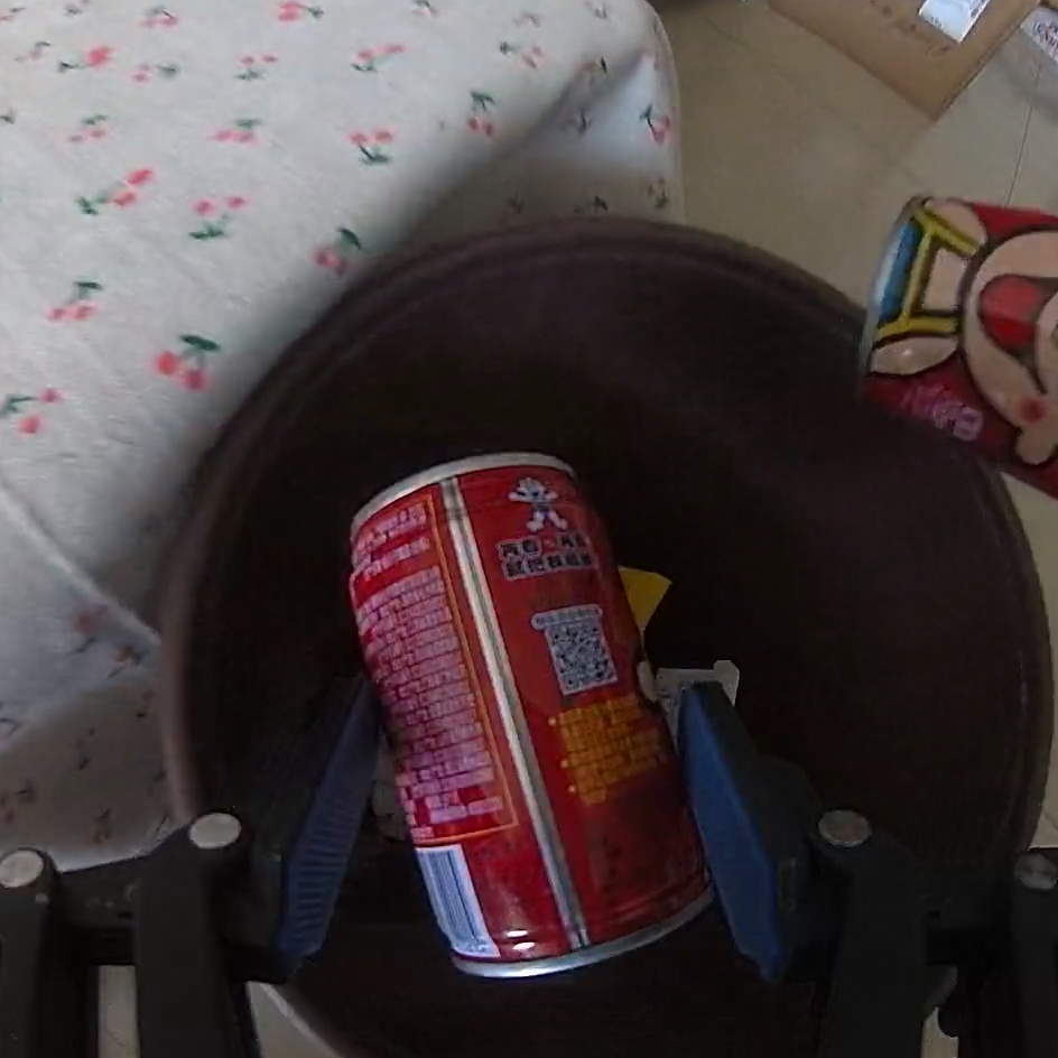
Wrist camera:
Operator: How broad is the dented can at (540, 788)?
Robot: roughly 1.7 inches
